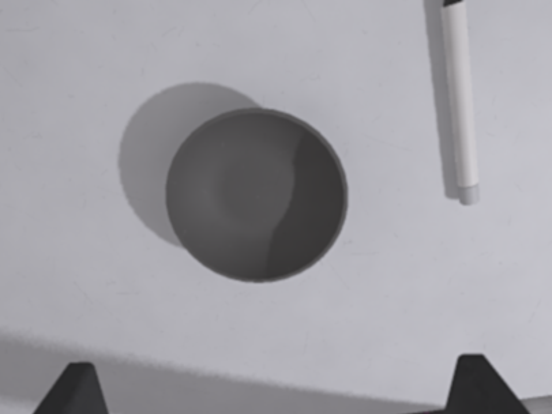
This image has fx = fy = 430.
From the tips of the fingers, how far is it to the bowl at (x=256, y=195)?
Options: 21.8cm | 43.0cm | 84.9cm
21.8cm
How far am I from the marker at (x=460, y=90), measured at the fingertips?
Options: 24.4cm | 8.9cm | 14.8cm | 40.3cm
24.4cm
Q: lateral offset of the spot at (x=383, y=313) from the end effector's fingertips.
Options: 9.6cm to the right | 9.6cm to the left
9.6cm to the right
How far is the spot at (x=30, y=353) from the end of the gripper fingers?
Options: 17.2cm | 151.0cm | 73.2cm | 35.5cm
35.5cm
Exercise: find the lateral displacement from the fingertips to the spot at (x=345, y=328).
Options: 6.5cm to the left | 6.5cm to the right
6.5cm to the right
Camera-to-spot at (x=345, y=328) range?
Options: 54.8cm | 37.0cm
37.0cm
